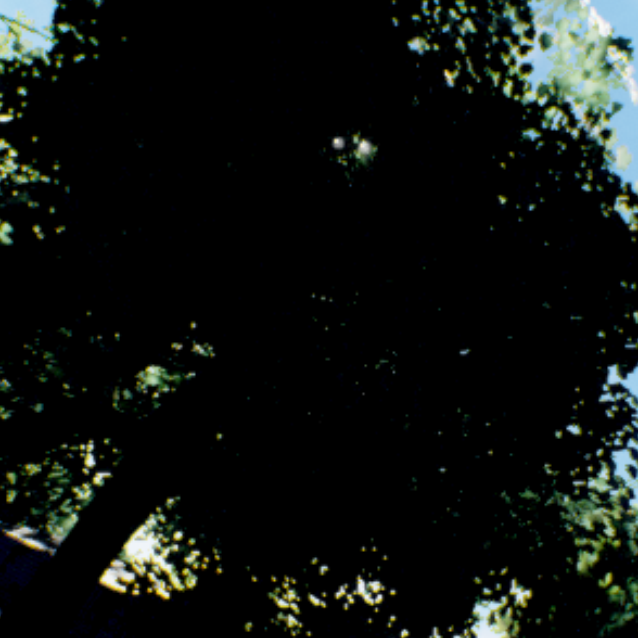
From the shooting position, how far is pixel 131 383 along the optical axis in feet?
67.1

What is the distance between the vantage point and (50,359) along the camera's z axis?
26651 mm

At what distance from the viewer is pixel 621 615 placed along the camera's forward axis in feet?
72.3

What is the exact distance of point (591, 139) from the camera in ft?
71.0

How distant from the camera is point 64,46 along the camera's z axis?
1933cm

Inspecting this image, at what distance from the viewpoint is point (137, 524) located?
22.3 metres

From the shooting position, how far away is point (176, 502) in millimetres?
28662

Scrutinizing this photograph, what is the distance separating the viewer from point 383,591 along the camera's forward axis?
23094mm

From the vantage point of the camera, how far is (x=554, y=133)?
2088 cm
